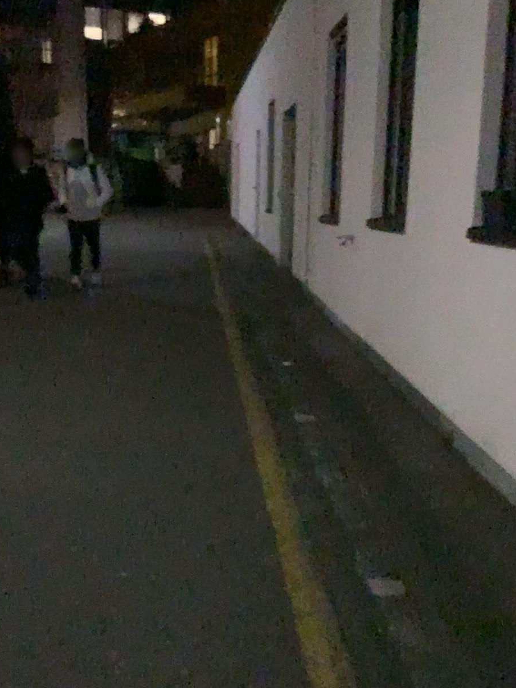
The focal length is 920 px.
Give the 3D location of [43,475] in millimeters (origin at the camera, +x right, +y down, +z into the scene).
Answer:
(-999, 610, 4220)

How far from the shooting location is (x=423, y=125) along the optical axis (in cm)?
499

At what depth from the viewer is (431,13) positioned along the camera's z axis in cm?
488

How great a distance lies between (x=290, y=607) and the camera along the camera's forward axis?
3034mm

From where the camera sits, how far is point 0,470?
4.24 m

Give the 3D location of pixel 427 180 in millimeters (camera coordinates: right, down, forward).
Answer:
(893, -857, 4929)

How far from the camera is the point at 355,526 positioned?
3710 mm

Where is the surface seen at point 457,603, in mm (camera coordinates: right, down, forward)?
(661, 859, 2994)

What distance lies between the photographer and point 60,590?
306 cm

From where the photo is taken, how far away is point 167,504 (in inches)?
155

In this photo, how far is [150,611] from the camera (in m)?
2.95

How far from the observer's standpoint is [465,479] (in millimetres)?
4166
